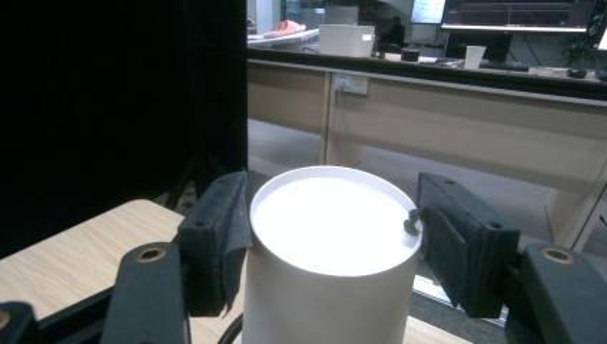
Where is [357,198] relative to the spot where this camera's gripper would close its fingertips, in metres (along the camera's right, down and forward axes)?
(0.011, 0.003, 0.003)

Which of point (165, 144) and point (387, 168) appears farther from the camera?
point (387, 168)

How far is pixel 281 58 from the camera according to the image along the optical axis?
3.651ft

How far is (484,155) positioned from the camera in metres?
1.283

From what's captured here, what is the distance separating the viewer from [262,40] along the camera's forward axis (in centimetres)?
154.2

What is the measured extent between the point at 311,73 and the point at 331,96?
0.152m

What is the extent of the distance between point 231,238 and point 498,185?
7.510 feet

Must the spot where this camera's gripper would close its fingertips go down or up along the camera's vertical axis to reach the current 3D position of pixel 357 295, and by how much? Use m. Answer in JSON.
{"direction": "down", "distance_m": 0.025}

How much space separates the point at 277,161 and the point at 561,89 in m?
1.580

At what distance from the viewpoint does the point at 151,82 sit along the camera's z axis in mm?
1205

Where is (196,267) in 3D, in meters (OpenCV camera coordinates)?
(-0.024, 0.022, 0.070)

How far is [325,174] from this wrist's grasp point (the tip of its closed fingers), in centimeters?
2.3

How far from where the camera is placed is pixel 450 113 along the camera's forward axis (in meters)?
1.288

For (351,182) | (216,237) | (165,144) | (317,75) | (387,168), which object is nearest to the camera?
(216,237)

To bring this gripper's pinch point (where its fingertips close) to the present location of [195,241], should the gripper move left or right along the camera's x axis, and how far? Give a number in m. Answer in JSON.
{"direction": "left", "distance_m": 0.033}

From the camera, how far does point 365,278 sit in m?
0.078

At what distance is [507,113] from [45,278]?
4.600 ft

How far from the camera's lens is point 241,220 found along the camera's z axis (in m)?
0.087

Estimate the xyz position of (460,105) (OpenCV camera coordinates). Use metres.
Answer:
(0.637, -0.269, 1.256)

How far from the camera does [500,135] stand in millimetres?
1225

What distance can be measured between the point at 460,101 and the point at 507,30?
0.525 m

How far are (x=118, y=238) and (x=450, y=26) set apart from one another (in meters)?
1.681

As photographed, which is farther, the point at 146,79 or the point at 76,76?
the point at 146,79

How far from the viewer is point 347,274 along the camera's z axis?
7.7 centimetres

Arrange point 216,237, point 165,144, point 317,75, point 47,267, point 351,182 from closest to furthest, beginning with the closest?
point 216,237 → point 351,182 → point 47,267 → point 165,144 → point 317,75

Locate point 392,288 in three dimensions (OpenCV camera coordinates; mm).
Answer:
(24, 31, 83)
